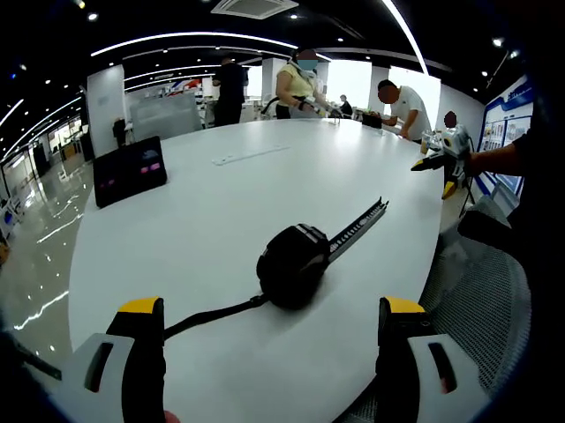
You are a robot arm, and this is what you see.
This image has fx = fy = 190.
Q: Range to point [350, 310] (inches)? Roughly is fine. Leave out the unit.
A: 8
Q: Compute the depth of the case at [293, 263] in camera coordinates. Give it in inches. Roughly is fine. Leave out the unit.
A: 7
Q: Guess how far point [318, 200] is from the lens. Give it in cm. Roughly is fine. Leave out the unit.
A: 41
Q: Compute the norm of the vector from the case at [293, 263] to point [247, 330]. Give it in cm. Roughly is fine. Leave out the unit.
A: 10
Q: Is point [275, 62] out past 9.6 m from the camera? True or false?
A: false
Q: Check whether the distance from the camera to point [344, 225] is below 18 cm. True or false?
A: false
